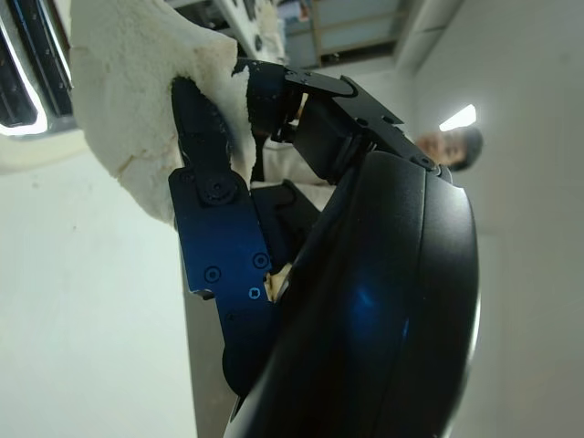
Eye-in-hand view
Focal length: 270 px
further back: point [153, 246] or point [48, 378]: point [153, 246]
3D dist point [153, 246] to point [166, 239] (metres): 0.05
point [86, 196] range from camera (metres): 0.42
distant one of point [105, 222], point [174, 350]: point [174, 350]
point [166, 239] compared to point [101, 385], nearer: point [101, 385]
